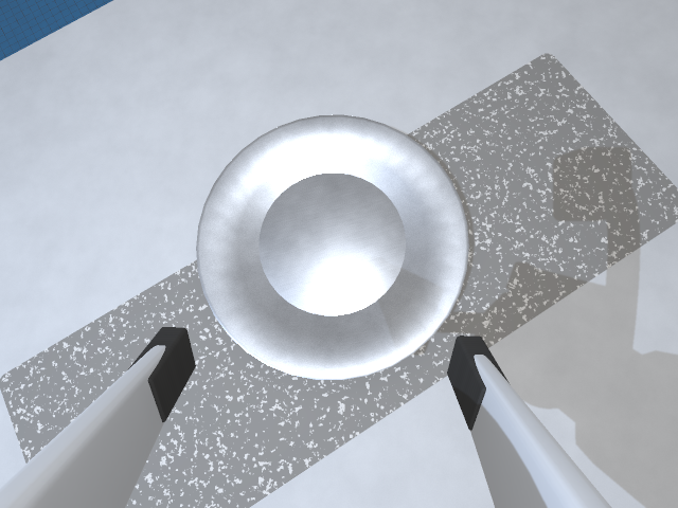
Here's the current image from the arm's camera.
lateral offset of point <645, 277> from the gripper fingers? Use a full sentence.
Answer: The TCP must translate sideways to align with point <645, 277>, by 29.9 cm to the right.
lateral offset of point <95, 255> from the gripper fingers? Use a full sentence.
Answer: The TCP must translate sideways to align with point <95, 255>, by 24.9 cm to the left.
lateral offset of point <639, 289> from the gripper fingers? Use a full sentence.
Answer: The TCP must translate sideways to align with point <639, 289>, by 29.1 cm to the right.
How far forward must the end effector still travel before its fingertips draw level with the plate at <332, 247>? Use a full sentence.
Answer: The plate lies ahead of the gripper tips, along the gripper axis, by 18.8 cm.
